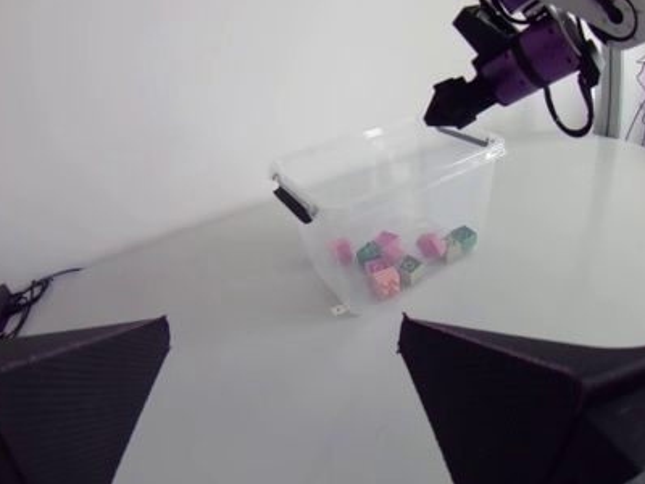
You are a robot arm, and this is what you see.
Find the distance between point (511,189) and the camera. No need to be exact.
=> 66 cm
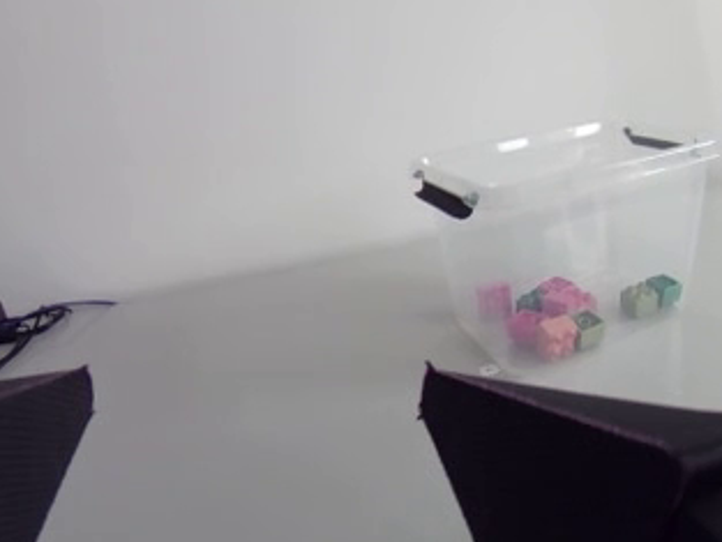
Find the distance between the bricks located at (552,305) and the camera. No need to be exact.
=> 43 cm
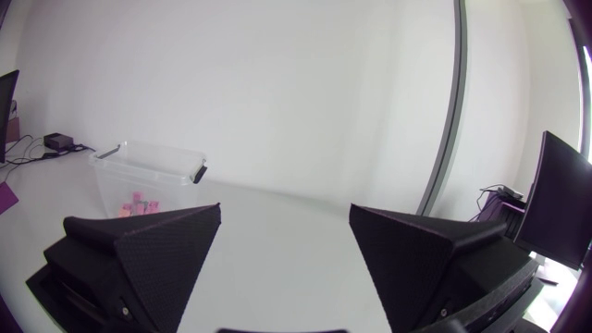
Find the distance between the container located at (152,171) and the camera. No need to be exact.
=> 35 cm
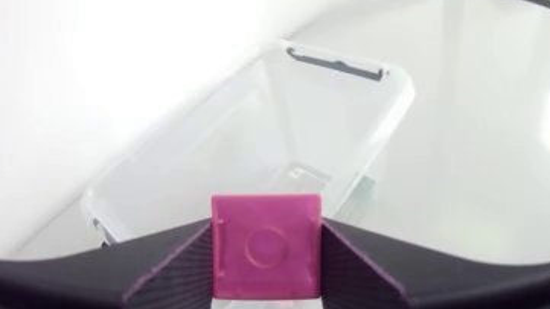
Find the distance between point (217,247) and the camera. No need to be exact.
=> 10 cm
